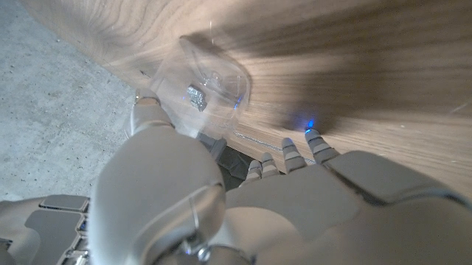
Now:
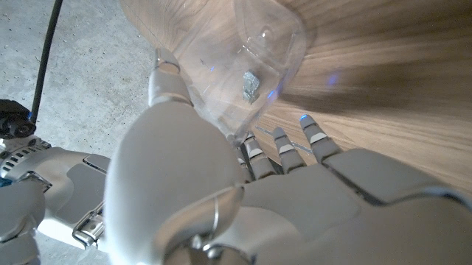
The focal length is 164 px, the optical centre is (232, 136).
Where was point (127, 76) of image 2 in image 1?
[53, 89]
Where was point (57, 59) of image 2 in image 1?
out of view
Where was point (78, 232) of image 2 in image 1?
out of view
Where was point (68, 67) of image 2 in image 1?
out of view
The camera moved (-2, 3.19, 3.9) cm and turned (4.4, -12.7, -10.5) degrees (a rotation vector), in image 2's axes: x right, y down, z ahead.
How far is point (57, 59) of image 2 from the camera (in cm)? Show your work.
Same point in image 1: out of view, so can't triangulate
Estimated depth ~ 67.5 cm
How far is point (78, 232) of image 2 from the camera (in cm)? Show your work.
Same point in image 1: out of view, so can't triangulate
Estimated depth ~ 17.0 cm
